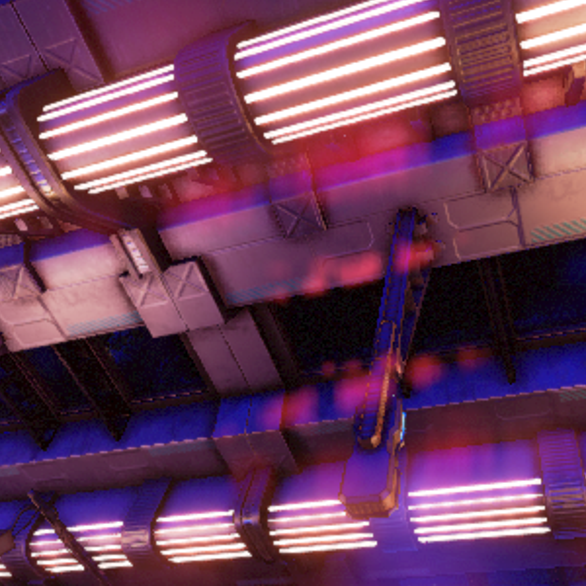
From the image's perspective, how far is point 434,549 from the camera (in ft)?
25.4

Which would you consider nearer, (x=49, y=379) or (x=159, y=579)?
(x=49, y=379)

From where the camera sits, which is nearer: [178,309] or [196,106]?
[196,106]

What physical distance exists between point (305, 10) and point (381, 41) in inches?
42.3

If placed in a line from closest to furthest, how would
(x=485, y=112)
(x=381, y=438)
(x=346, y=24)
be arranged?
(x=381, y=438), (x=346, y=24), (x=485, y=112)

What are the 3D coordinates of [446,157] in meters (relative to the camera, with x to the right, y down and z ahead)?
(1.31, -1.13, 5.20)

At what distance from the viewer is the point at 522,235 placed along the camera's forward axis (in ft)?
17.7

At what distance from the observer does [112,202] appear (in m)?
5.67

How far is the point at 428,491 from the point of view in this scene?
21.3 ft

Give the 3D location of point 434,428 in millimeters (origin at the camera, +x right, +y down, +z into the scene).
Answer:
(1616, 1538, 6821)

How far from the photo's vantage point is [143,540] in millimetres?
7572

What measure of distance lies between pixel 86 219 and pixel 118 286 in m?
1.18

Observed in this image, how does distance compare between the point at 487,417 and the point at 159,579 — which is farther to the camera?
the point at 159,579

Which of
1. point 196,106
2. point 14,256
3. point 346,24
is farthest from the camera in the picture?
point 14,256

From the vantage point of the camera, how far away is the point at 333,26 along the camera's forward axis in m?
4.15

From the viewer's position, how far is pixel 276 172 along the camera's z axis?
225 inches

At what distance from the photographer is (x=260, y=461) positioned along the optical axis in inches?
295

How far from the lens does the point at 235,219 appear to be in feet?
19.6

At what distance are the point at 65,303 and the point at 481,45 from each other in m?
5.04

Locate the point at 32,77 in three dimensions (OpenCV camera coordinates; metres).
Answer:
(-2.08, -1.74, 5.46)

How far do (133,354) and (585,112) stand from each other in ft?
19.4

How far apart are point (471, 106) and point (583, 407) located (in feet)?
11.2

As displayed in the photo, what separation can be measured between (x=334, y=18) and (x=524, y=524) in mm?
5083
